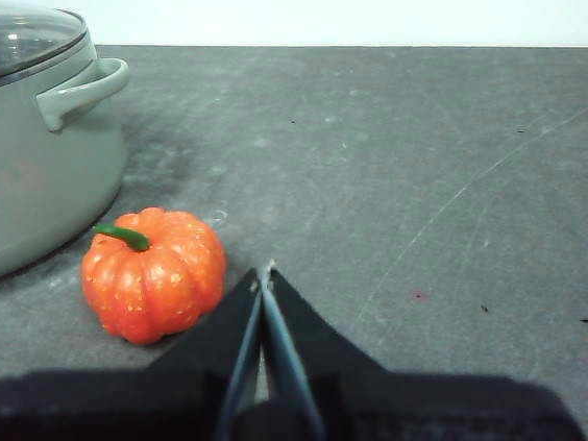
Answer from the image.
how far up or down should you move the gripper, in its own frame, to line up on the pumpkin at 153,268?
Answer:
For the arm to point straight at the pumpkin at 153,268, its up/down shift in the tool frame is 5.8 cm down.
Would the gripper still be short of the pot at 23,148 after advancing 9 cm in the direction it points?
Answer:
Yes
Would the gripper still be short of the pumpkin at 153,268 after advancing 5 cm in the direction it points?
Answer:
Yes
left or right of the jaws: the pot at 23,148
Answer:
For the pot at 23,148, it's left.
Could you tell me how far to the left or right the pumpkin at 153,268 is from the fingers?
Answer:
5.8 cm to the left to line up with the pumpkin at 153,268.
